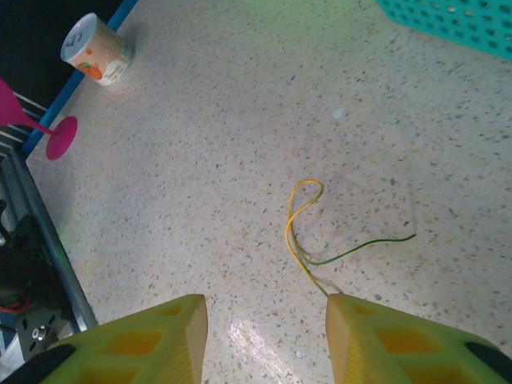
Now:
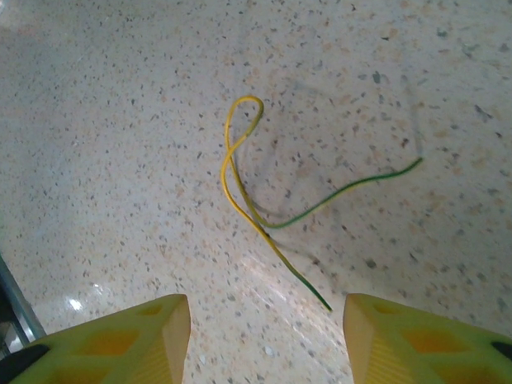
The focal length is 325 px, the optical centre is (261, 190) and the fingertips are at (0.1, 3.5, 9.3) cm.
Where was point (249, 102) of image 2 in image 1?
[313, 184]
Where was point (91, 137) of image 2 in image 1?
[177, 184]
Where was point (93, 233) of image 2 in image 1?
[165, 255]
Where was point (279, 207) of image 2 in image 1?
[319, 253]
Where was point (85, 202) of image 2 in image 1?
[162, 231]
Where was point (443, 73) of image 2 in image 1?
[431, 186]
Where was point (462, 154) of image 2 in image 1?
[439, 235]
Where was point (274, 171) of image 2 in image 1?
[318, 229]
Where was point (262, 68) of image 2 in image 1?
[318, 162]
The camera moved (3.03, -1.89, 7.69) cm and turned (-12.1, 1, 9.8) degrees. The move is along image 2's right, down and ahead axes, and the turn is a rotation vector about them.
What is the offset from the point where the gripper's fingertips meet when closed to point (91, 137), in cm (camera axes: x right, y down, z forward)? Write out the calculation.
Match in image 1: (177, 184)
Lens distortion: small
Corrected for the turn = (177, 184) rotated by (12.1, -1, -9.8) degrees = (163, 130)
Shift in x = 163 - 91 = 72 px
Pixels from centre = 163 - 261 = -98 px
Depth = (focal length · move right - pixels from centre · move ahead) / shift = (325 · 3.03 - (-98) · 7.69) / 72 = (984.75 - (-753.62)) / 72 = 1738.37 / 72 = 24.1 cm
Right of the camera ≈ -12.7 cm
Down from the camera ≈ -4.0 cm
From the fingertips = (right, down, depth) - fingertips = (-12.7, -4.0, 24.1) - (0.1, 3.5, 9.3) = (-12.8, -7.5, 14.8) cm
Is that point where the fingertips would close? no
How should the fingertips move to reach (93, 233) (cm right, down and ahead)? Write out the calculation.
Match in image 1: (165, 255)
Lens distortion: small
Corrected for the turn = (165, 255) rotated by (12.1, -1, -9.8) degrees = (168, 201)
Shift in x = 168 - 93 = 75 px
Pixels from centre = 168 - 261 = -93 px
Depth = (focal length · move right - pixels from centre · move ahead) / shift = (325 · 3.03 - (-93) · 7.69) / 75 = (984.75 - (-715.17)) / 75 = 1699.92 / 75 = 22.7 cm
Right of the camera = (x - centre x) · depth / focal length = (93 - 261) · 22.7 / 325 = -11.7 cm
Down from the camera = (y - centre y) · depth / focal length = (233 - 190) · 22.7 / 325 = 3.0 cm
From the fingertips = (right, down, depth) - fingertips = (-11.7, 3.0, 22.7) - (0.1, 3.5, 9.3) = (-11.8, -0.5, 13.4) cm
Is that point where the fingertips would close? no
